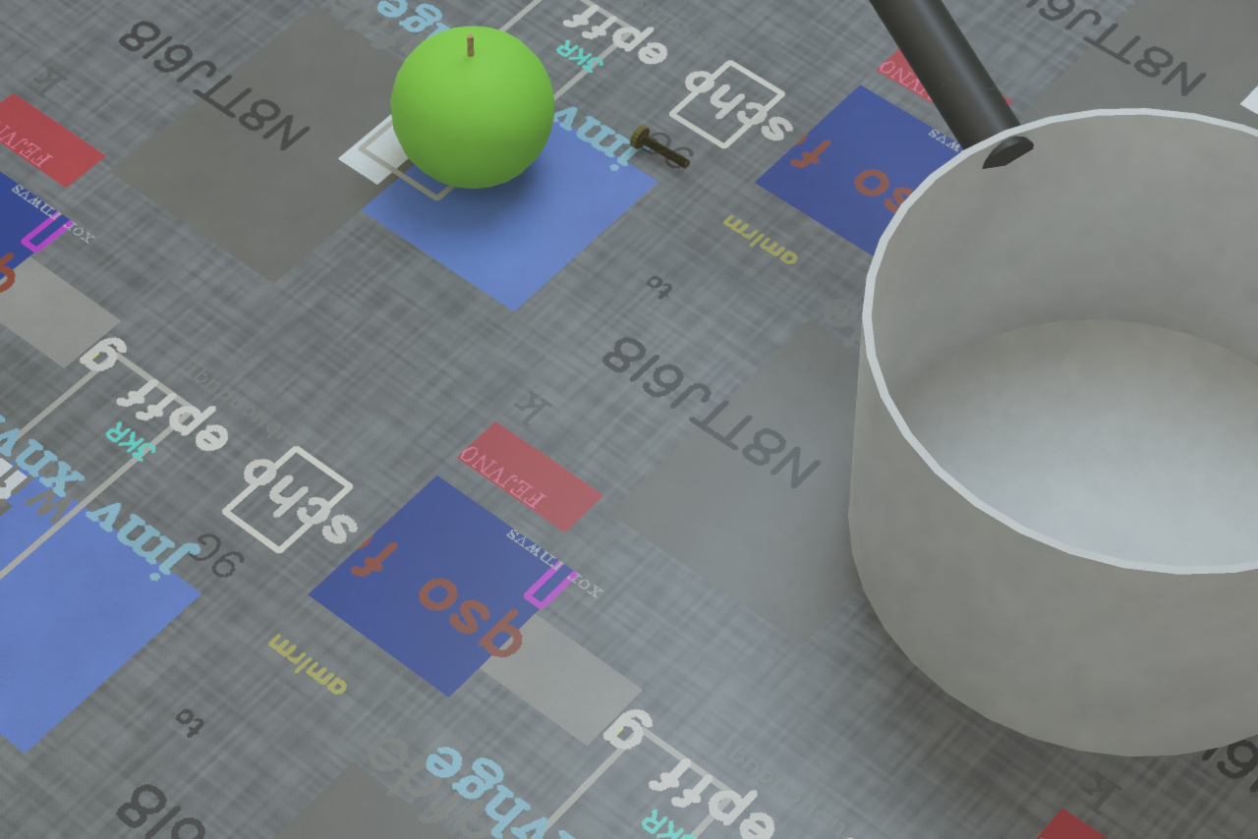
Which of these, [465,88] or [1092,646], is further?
[465,88]

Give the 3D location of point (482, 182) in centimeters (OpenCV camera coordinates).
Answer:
(-5.7, -9.1, 124.3)

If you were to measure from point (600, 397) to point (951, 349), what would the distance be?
13.3 centimetres

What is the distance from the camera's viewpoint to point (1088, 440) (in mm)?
1190

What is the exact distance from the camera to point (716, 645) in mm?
1138

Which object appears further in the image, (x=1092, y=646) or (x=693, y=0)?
(x=693, y=0)

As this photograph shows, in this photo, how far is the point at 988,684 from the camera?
110.5 centimetres

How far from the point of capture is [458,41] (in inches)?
48.62

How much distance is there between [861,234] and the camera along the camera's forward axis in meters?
1.255

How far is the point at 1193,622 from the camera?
1043 mm

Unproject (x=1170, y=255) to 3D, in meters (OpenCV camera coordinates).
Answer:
(0.200, -0.060, 1.193)

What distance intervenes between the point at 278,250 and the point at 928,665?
0.308 metres

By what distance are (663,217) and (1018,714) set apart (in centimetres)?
26.3

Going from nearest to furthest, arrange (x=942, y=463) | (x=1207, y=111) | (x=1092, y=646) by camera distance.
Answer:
(x=1092, y=646) → (x=942, y=463) → (x=1207, y=111)

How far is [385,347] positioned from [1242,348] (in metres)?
0.322

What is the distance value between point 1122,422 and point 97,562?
37.8 centimetres

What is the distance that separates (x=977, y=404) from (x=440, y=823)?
0.862 ft

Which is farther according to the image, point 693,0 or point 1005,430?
point 693,0

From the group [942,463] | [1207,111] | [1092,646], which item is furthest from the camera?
[1207,111]

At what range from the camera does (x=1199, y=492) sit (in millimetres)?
1176

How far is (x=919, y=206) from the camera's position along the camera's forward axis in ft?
3.669

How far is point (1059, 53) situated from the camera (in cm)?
131.5

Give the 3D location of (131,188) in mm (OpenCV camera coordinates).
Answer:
(-195, -91, 1264)
